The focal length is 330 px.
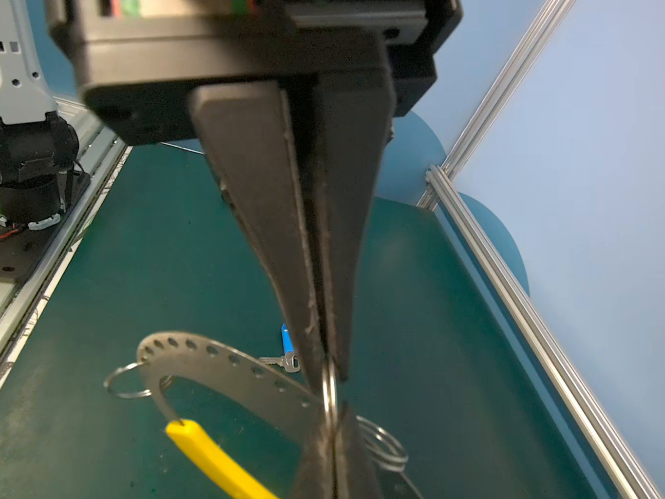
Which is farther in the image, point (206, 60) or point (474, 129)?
point (474, 129)

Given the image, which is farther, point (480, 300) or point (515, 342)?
point (480, 300)

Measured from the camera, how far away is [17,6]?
27.7 centimetres

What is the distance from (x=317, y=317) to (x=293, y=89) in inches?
2.26

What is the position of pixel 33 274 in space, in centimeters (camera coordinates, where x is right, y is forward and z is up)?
(-35.1, 37.9, -2.7)

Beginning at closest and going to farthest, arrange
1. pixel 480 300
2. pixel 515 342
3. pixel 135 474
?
pixel 135 474, pixel 515 342, pixel 480 300

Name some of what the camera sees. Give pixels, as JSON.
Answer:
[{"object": "keyring", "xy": [220, 366]}]

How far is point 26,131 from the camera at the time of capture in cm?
32.9

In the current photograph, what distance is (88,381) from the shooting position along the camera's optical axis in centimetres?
33.3

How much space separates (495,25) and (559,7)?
11.4cm

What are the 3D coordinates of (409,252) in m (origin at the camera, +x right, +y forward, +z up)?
(0.169, 0.722, -0.003)

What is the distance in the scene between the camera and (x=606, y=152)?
21.05 inches

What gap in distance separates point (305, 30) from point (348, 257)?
2.06 inches

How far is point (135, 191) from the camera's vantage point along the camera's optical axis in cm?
52.9

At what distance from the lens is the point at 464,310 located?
0.655 metres

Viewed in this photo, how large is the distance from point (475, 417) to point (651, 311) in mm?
275

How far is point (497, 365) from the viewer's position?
0.581 m

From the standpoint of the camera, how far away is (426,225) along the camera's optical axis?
2.749ft
